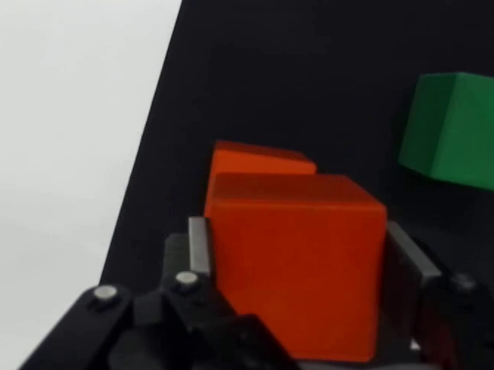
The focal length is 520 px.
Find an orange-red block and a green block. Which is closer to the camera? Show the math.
Orange-red block: at (296, 223), depth ~ 15.8 cm
Green block: at (481, 124), depth ~ 23.7 cm
Comparison: 15.8 < 23.7
Answer: orange-red block
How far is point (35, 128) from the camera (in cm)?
30.3
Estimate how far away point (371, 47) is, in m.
0.28
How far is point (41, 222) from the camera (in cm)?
31.3
